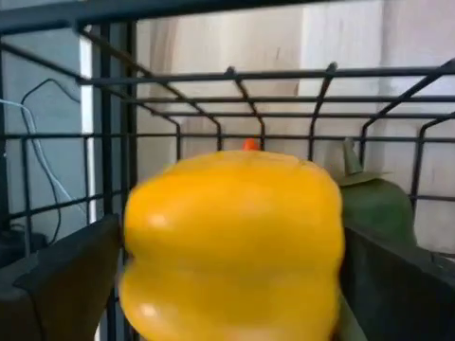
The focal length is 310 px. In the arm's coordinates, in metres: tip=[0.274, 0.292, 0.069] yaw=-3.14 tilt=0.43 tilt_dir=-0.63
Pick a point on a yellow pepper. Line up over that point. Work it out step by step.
Yellow pepper: pixel (233, 248)
Going straight down, the gripper lands at: (224, 226)
Error right in the image ≈ 0.009 m
Error up in the image ≈ 0.000 m
Image right, in the arm's axes = (cos(yaw), sin(yaw)) = (cos(-3.14), sin(-3.14)) = (-1.000, -0.002)
Image up, in the arm's axes = (-sin(yaw), cos(yaw)) = (0.002, -1.000)
Move = error right × image right + error up × image up = 0.009 × (-1.000, -0.002) + 0.000 × (0.002, -1.000) = (-0.009, 0.000) m
Target = tip + move = (0.274, 0.292) + (-0.009, 0.000) = (0.265, 0.292) m
Length of the move = √((-0.009)² + 0.000²) = 0.009 m
Lined up before moving (within 0.02 m)? 0.009 < 0.02, so yes
